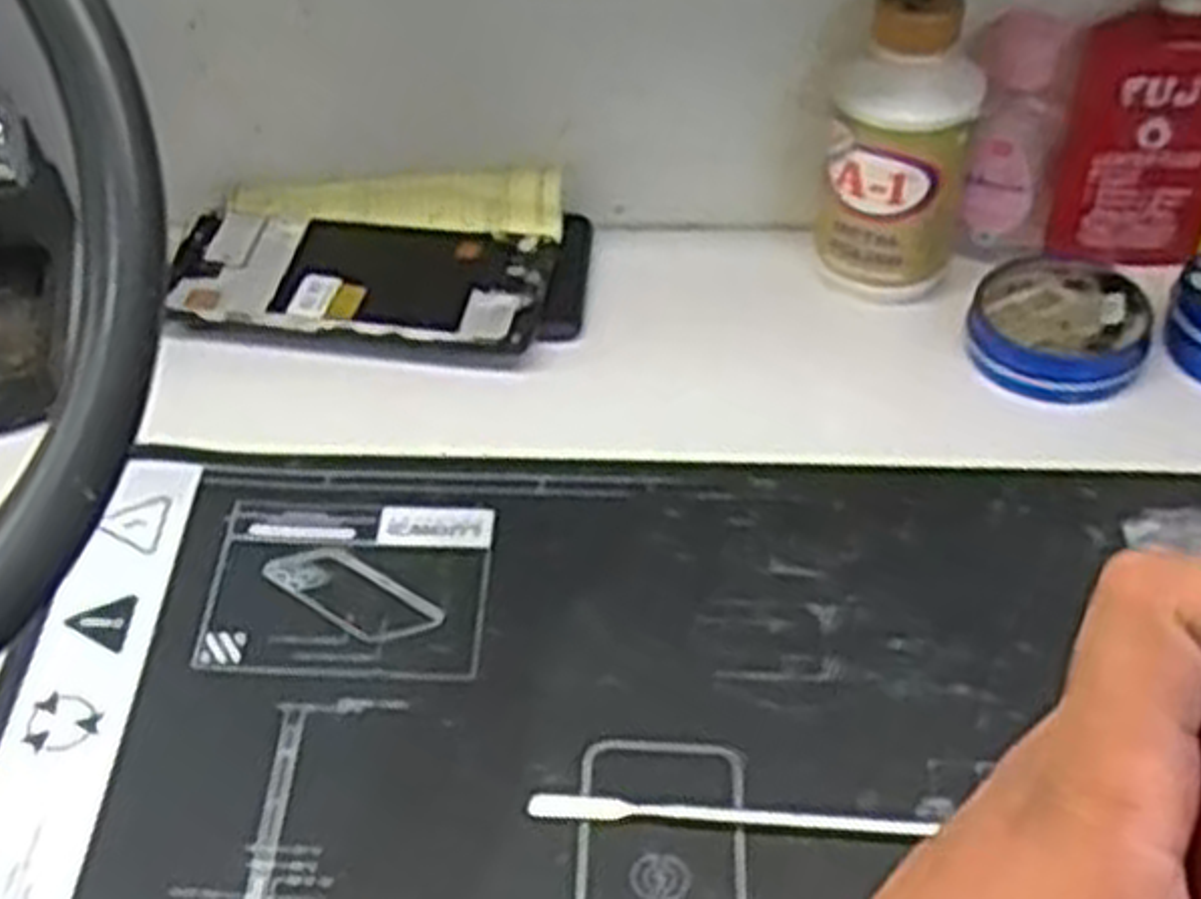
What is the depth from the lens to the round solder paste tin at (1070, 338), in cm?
56.4
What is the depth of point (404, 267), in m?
0.602
